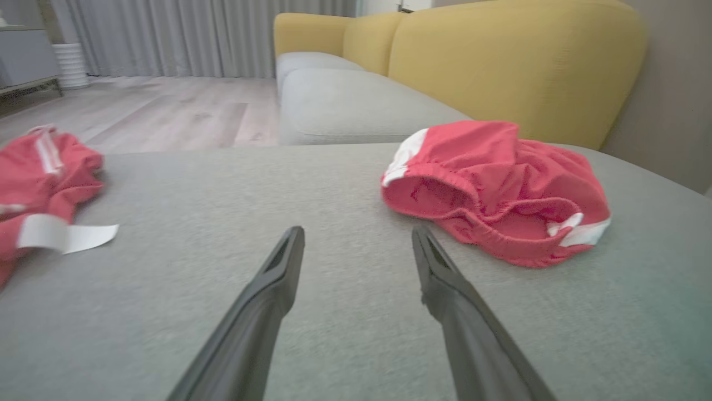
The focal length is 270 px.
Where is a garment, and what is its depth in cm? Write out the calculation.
Location: (508, 190)
Opposite edges: (402, 143), (601, 235)
Apparent span = √((601 - 402)² + (235 - 143)²) = 219 px
Physical span ≈ 19.8 cm
Depth = focal length · physical span / apparent span = 270 · 19.8 / 219 = 24.4 cm
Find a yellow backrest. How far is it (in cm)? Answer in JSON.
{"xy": [527, 63], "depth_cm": 68.8}
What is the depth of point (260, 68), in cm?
322.6
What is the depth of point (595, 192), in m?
0.25
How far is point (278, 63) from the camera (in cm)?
229.8
